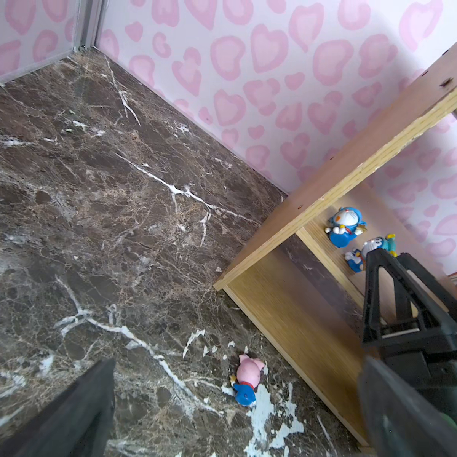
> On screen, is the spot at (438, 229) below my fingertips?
No.
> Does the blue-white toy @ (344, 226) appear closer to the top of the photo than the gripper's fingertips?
Yes.
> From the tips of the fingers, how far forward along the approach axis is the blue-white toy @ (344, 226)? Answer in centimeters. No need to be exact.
Roughly 18 cm.
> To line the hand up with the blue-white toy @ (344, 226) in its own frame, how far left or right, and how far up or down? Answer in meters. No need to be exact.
Move 0.11 m to the right and 0.03 m down.
